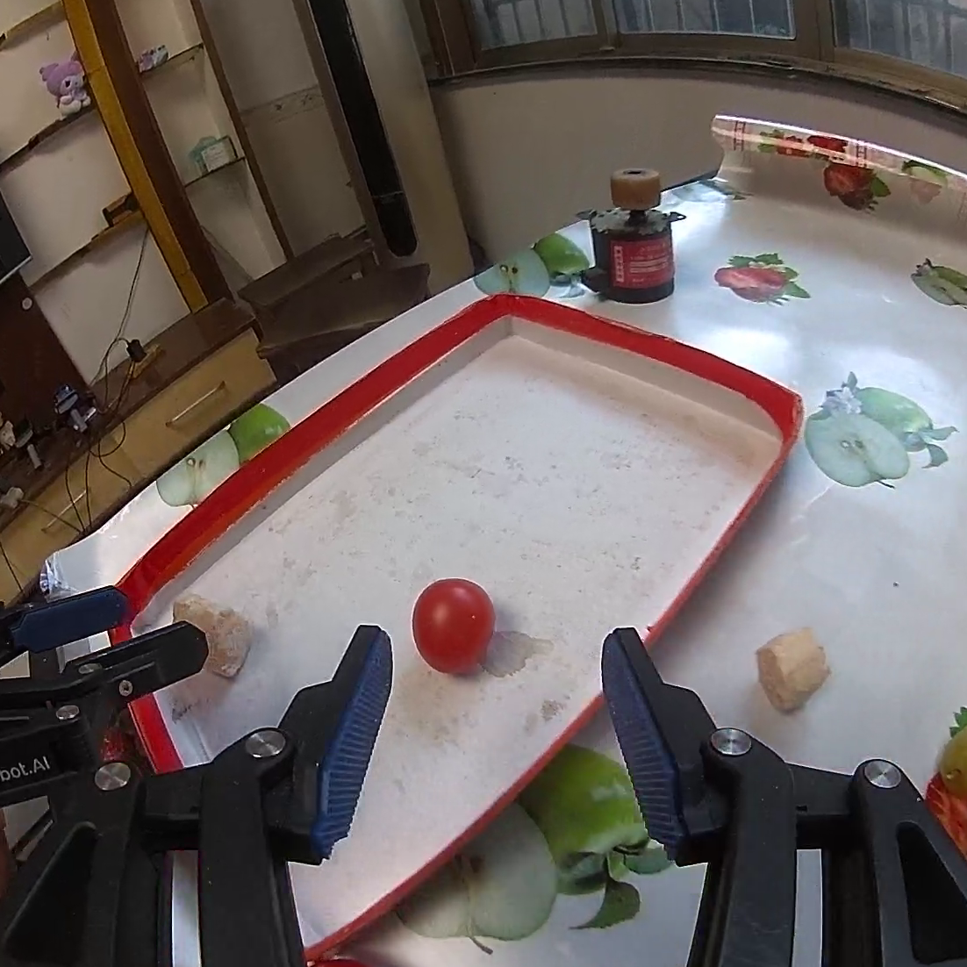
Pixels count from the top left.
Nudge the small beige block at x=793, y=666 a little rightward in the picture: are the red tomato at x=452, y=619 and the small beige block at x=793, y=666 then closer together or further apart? Further apart.
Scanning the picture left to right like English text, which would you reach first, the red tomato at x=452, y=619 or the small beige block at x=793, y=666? The red tomato.
